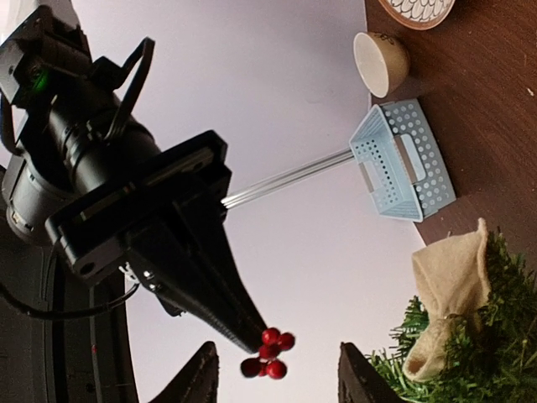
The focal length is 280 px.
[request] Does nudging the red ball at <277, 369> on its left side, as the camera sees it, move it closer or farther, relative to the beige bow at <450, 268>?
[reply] closer
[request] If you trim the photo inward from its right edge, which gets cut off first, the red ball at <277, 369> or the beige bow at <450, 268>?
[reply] the beige bow
